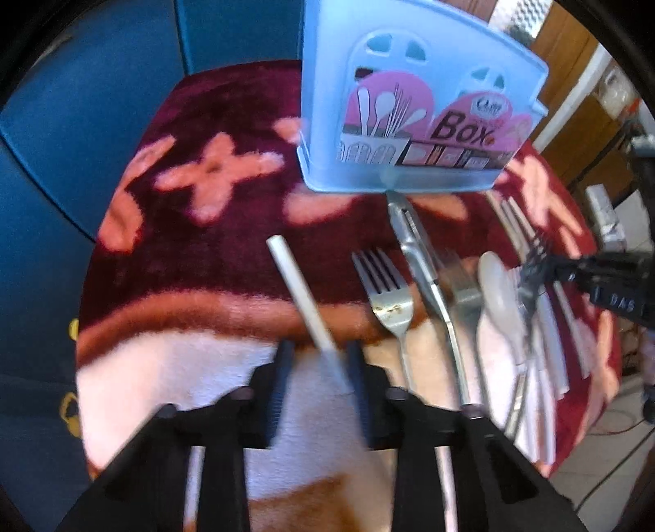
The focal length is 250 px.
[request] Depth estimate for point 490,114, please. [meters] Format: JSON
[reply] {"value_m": 0.108}
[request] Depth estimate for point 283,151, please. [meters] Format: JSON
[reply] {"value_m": 0.183}
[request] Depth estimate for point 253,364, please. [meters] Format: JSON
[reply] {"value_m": 0.116}
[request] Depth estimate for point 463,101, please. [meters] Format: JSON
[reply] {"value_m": 0.100}
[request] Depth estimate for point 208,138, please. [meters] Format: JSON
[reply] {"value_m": 0.184}
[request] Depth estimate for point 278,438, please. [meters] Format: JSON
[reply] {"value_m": 0.104}
